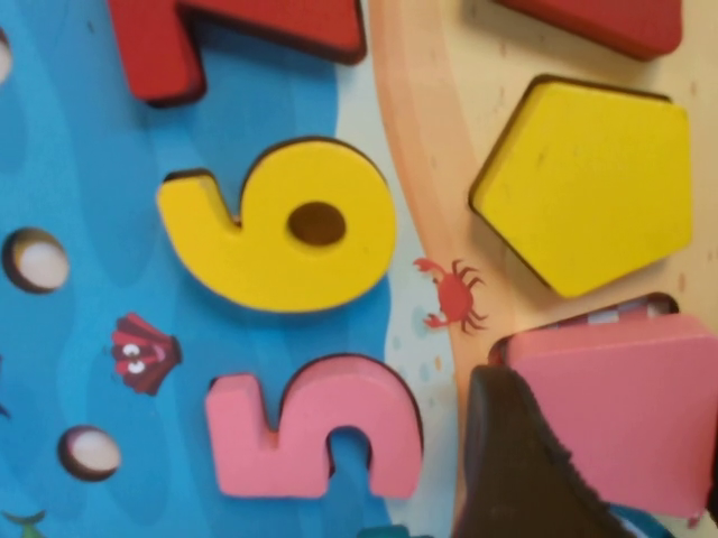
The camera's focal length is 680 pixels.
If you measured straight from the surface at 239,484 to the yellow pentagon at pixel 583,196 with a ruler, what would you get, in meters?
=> It comes to 0.079 m.
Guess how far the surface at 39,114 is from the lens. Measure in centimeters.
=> 11.7 cm.
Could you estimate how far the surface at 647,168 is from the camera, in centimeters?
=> Roughly 11.0 cm.
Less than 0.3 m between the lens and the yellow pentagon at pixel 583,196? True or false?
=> True
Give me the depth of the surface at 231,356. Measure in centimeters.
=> Looks like 12.6 cm.
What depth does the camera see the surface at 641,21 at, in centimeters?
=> Its depth is about 10.5 cm.
